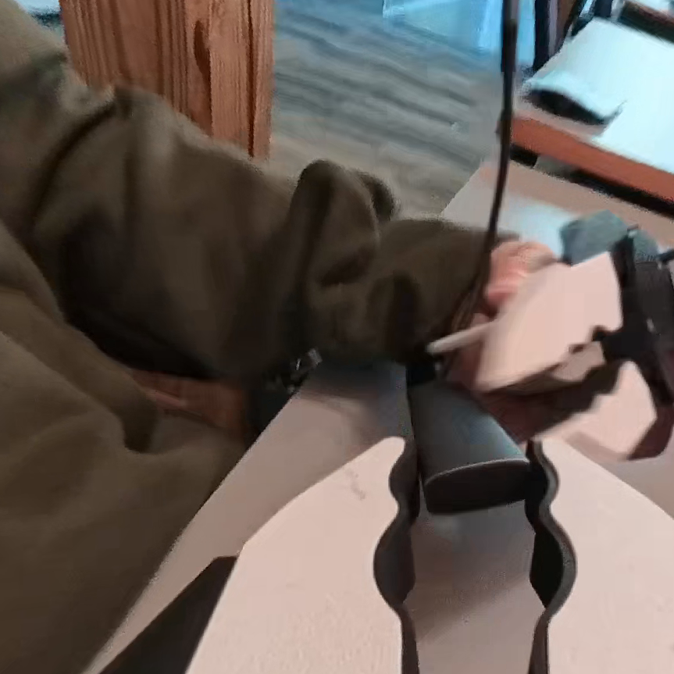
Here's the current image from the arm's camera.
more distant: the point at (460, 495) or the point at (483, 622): the point at (483, 622)
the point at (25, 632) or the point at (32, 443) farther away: the point at (32, 443)
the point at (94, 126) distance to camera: 0.387 metres
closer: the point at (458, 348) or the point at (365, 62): the point at (458, 348)
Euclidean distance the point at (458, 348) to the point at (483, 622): 0.119 metres
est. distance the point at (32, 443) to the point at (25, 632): 0.079 metres
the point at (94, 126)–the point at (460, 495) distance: 0.329 metres
